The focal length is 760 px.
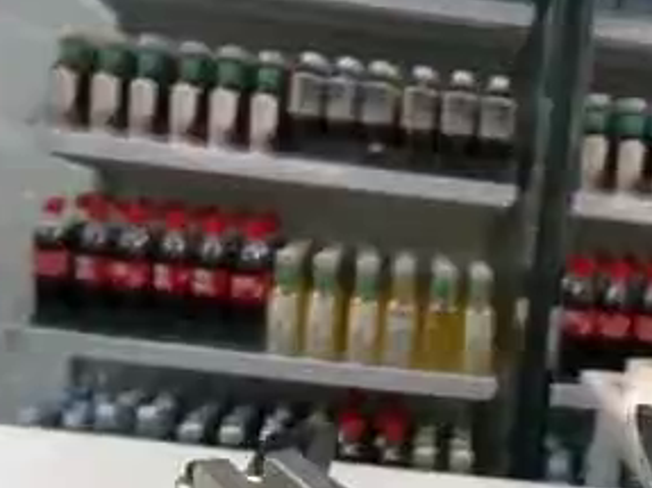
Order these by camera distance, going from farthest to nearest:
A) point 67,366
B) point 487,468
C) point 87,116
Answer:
1. point 67,366
2. point 87,116
3. point 487,468

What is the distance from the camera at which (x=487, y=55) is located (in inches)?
62.85

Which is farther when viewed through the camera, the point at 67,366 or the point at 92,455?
the point at 67,366

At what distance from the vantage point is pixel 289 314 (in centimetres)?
142.6

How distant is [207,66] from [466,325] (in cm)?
68.6

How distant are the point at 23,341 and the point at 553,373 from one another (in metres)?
0.958

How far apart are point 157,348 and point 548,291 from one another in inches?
27.68

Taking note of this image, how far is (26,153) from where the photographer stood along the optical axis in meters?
1.526

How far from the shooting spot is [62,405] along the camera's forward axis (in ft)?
5.151

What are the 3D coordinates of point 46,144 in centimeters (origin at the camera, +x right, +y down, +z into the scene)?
(-49.8, -18.0, 150.5)

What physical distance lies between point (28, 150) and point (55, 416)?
499 mm

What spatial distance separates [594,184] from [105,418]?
3.273 feet

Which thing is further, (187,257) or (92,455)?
(187,257)

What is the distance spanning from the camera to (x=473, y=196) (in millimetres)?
1385

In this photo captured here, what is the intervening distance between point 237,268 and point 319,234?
322 mm

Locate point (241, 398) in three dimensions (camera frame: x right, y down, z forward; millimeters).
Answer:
(-169, 327, 1639)

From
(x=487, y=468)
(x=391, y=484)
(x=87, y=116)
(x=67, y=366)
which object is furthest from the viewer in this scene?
(x=67, y=366)

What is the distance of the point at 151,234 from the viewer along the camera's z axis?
1.480 m

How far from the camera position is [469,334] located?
137.8 centimetres

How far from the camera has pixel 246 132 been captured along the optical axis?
1.481 m

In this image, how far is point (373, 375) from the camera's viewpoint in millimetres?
1368

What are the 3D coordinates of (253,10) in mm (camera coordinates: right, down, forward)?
(-139, -476, 1613)
